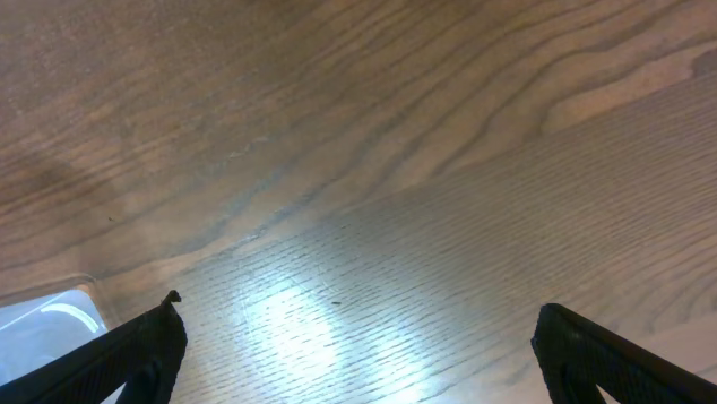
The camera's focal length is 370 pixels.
Q: Compute the depth of the point at (699,89) in camera coordinates.
A: It's 24 cm away.
Q: Quick one: the point at (80,368) or the point at (201,142), which is farther out from the camera?
A: I'd go with the point at (201,142).
Q: For this image, is the point at (207,181) less than 12 cm away from the camera? Write 1 for yes and 0 for no.
A: 0
Q: Please compute the straight-line distance between the point at (278,347) and the point at (372,252).
A: My estimate is 10 cm.
Q: distance from camera to the point at (316,130)?
A: Looks like 23 cm.
